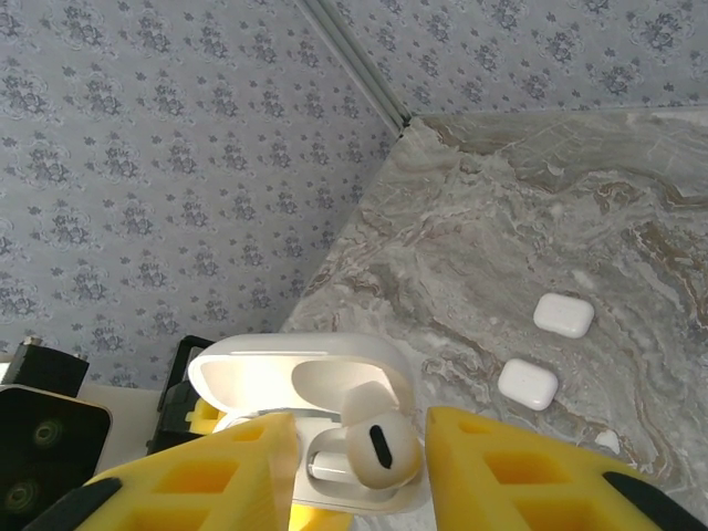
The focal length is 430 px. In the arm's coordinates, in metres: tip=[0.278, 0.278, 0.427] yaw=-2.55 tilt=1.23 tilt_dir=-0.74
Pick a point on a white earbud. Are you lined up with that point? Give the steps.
White earbud: pixel (382, 448)
Spot straight below the gripper: (360, 429)
Gap right in the image ≈ 0.008 m
Gap up in the image ≈ -0.006 m
Image right, in the arm's axes = (cos(yaw), sin(yaw)) = (cos(-2.55), sin(-2.55)) = (-0.830, -0.558)
Image up, in the arm's axes = (-sin(yaw), cos(yaw)) = (0.558, -0.830)
Move = gap right × image right + gap up × image up = 0.008 × (-0.830, -0.558) + (-0.006) × (0.558, -0.830) = (-0.010, 0.001) m
New position = tip + move = (0.278, 0.278) + (-0.010, 0.001) = (0.268, 0.279) m
Distance to move = √((-0.010)² + 0.001²) = 0.010 m
Lined up (within 0.02 m)? 0.010 < 0.02, so yes
